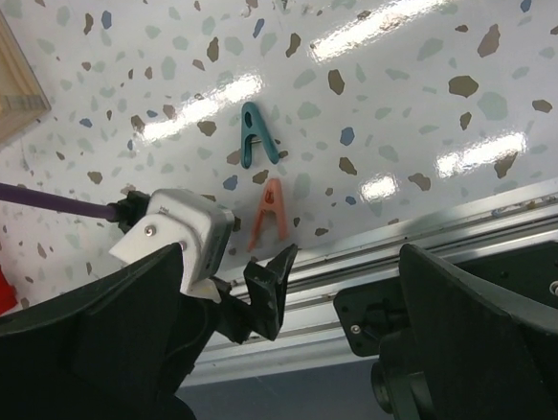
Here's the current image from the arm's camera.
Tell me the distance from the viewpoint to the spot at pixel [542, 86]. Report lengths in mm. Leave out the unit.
265

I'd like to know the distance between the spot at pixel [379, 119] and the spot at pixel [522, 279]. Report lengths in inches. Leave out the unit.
7.0

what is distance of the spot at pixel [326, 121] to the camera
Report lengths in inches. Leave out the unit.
12.7

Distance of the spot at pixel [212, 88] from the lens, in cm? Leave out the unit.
34.6

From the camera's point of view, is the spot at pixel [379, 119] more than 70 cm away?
No.

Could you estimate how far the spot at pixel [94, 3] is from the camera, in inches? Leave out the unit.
14.1

